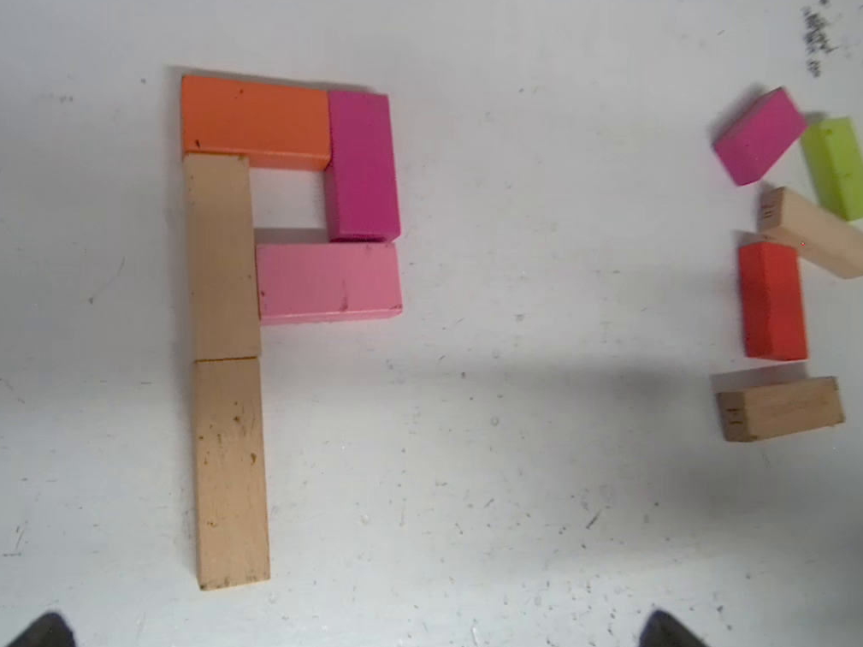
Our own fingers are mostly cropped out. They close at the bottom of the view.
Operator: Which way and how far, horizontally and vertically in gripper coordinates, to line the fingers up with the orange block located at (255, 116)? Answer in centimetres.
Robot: The in-plane displacement from the gripper axis to the orange block located at (255, 116) amounts to 3.8 centimetres to the left and 4.9 centimetres up.
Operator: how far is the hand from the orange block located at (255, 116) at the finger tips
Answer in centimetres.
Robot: Something like 18.9 centimetres.
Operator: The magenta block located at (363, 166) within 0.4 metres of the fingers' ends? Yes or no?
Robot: Yes
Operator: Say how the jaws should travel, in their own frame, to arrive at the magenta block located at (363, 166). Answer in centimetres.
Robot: Go 0.6 centimetres to the right, 2.9 centimetres up and 18.3 centimetres forward.
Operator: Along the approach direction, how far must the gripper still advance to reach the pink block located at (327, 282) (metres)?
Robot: Still 0.150 metres.
